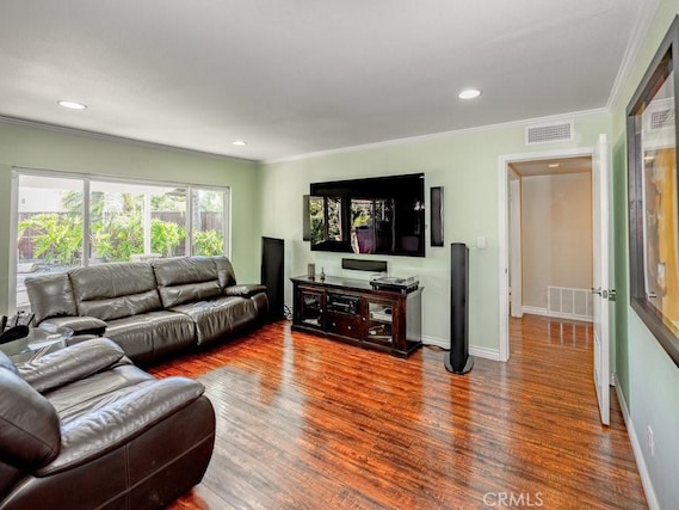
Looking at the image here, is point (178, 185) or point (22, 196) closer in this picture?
point (22, 196)

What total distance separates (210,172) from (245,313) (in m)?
2.24

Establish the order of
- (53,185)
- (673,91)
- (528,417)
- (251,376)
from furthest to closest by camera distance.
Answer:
(53,185) → (251,376) → (528,417) → (673,91)

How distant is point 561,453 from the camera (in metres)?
2.21

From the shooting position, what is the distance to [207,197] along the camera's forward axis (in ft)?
17.7

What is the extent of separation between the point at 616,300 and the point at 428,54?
7.97ft

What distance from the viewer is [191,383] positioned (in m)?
1.75

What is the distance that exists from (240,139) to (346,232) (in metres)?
1.72

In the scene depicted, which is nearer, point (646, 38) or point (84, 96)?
point (646, 38)

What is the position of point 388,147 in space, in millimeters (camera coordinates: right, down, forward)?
(589, -1305, 4438)

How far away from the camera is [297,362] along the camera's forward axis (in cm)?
365

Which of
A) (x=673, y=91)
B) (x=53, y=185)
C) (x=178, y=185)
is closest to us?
(x=673, y=91)

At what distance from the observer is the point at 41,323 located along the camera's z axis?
3.21 m

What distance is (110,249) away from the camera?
4371mm

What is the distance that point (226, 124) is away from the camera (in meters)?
3.70

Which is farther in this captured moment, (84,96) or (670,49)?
(84,96)

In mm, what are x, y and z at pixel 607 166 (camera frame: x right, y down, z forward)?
(1848, -609, 2558)

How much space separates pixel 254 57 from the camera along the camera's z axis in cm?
224

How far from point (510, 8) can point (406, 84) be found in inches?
37.6

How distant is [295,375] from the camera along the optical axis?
10.9 feet

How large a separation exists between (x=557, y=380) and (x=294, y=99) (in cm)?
331

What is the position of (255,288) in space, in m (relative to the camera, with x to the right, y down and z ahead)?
(-1.10, 0.44, 4.74)

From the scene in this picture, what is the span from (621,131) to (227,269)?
14.5 ft
